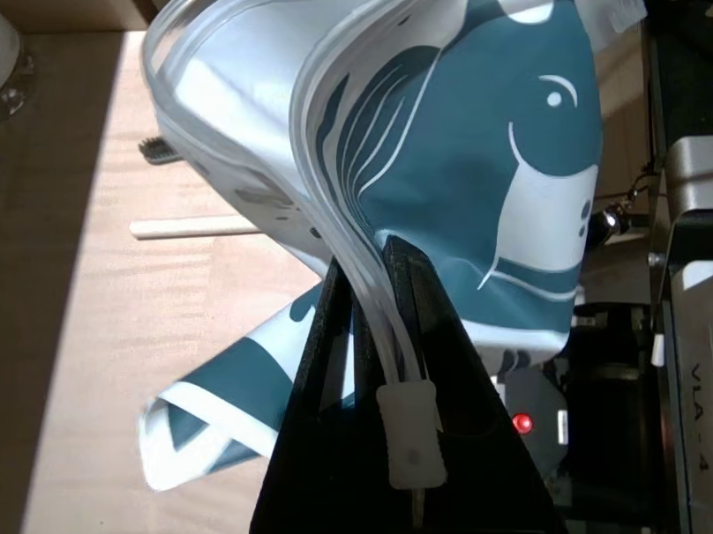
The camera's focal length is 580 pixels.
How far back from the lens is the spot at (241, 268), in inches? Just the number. 12
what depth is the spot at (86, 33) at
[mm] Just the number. 352
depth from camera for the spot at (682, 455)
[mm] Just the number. 363
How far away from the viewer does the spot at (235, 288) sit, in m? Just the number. 0.30
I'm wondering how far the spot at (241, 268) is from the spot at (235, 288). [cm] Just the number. 1
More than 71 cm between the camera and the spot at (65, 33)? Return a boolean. false
